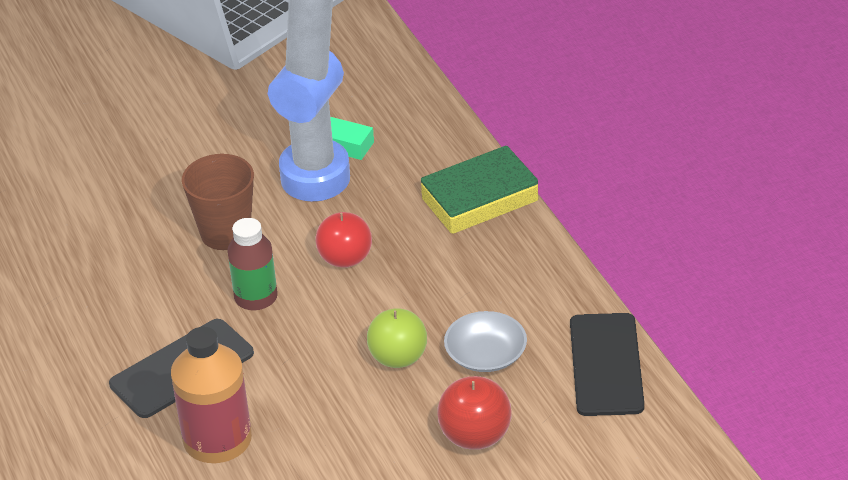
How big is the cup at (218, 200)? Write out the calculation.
Physical span ≈ 10.5 cm
Edge pixels: (218, 154), (218, 249)
Span in the image = 249 − 154 = 95 px
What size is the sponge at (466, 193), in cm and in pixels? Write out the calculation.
Physical span ≈ 11.8 cm
Edge pixels: (430, 208), (528, 169)
Span in the image = √((528 − 430)² + (208 − 169)²) = 105 px
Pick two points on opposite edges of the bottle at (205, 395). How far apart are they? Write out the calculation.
Physical span ≈ 6.9 cm
Edge pixels: (175, 400), (245, 389)
Span in the image = √((245 − 175)² + (400 − 389)²) = 71 px
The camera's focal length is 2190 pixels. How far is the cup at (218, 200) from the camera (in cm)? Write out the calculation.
Depth = focal length × physical span / span in the image = 2190 × 10.5 / 95 = 242.1 cm
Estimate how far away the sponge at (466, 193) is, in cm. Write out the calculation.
Depth = focal length × physical span / span in the image = 2190 × 11.8 / 105 = 246.1 cm
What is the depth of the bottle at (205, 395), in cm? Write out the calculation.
Depth = focal length × physical span / span in the image = 2190 × 6.9 / 71 = 212.8 cm
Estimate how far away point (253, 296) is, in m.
2.329
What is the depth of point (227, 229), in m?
2.390
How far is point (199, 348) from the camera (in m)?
2.102
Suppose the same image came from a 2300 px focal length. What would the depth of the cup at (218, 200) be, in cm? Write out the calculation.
Depth = focal length × physical span / span in the image = 2300 × 10.5 / 95 = 254.2 cm
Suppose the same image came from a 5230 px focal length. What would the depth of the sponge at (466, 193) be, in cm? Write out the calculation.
Depth = focal length × physical span / span in the image = 5230 × 11.8 / 105 = 587.8 cm
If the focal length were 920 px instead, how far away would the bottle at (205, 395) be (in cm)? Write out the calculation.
Depth = focal length × physical span / span in the image = 920 × 6.9 / 71 = 89.4 cm
